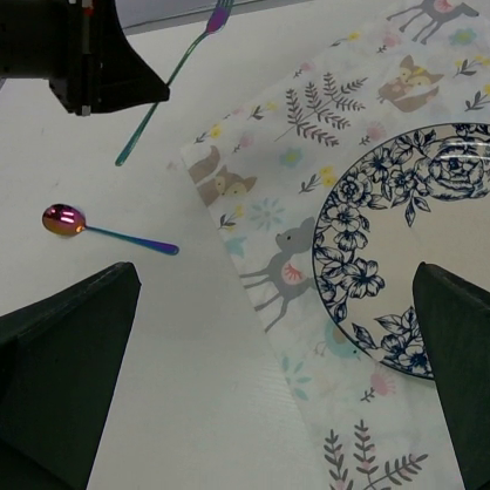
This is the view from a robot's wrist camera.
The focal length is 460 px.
<question>Does the cloth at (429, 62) lie closer than 700 mm to the tips of the claw?</question>
<answer>Yes</answer>
<question>Does the plate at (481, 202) lie closer than 100 mm to the tips of the claw?</question>
<answer>No</answer>
